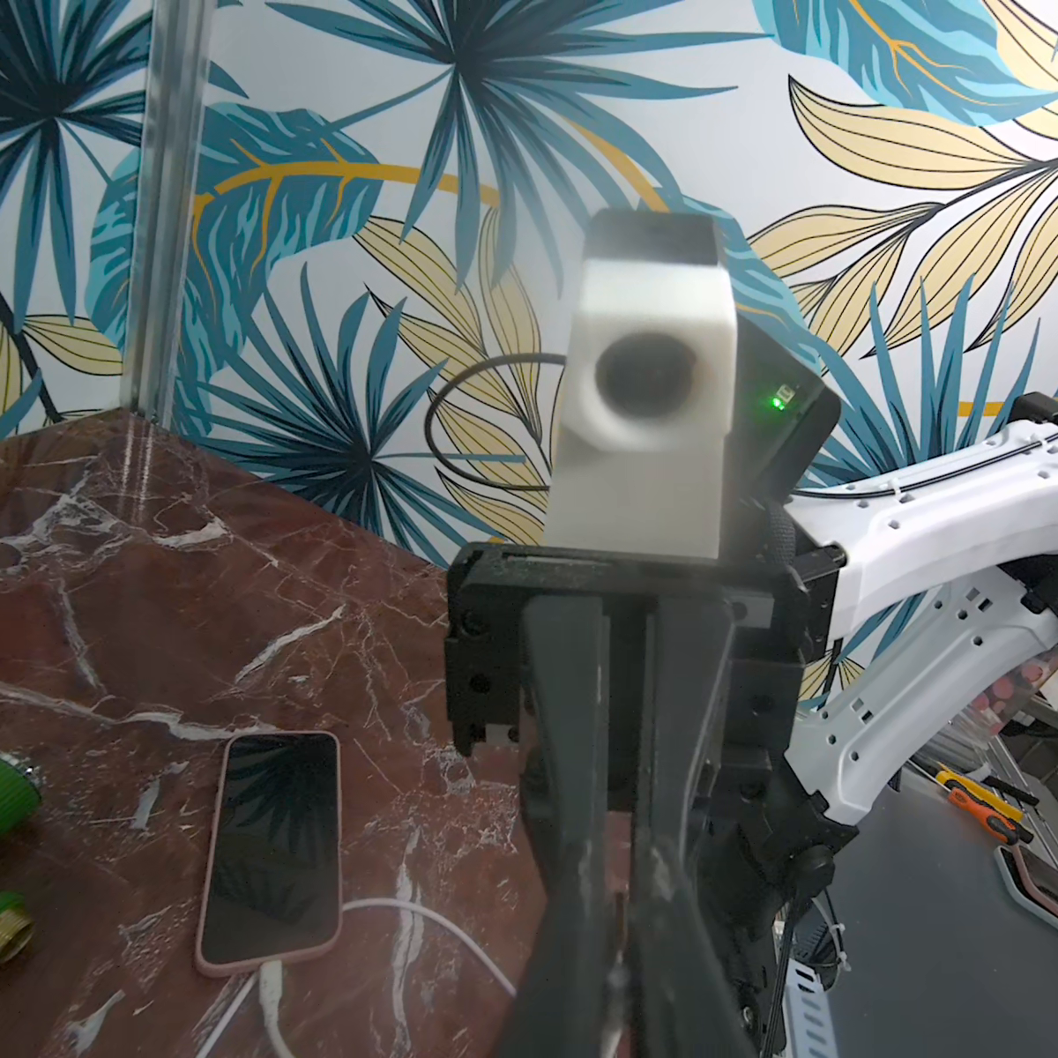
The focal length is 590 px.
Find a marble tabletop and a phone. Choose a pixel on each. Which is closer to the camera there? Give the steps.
Marble tabletop: at (48, 596), depth ≈ 45.5 cm
Phone: at (270, 851), depth ≈ 38.0 cm
Compare the depths: 38.0 < 45.5
Closer: phone
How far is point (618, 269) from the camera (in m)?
0.115
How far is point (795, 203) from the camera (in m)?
0.580
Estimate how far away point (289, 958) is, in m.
0.344
